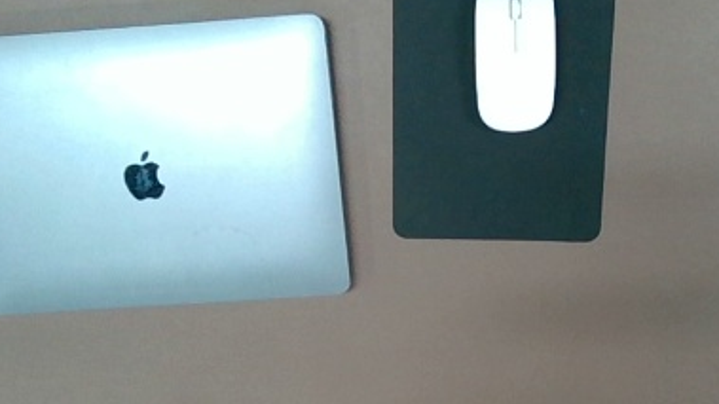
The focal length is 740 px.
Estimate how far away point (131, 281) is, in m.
0.593
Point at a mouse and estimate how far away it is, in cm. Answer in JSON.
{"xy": [516, 6], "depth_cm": 52.3}
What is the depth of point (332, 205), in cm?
57.3
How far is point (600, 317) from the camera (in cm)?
60.6
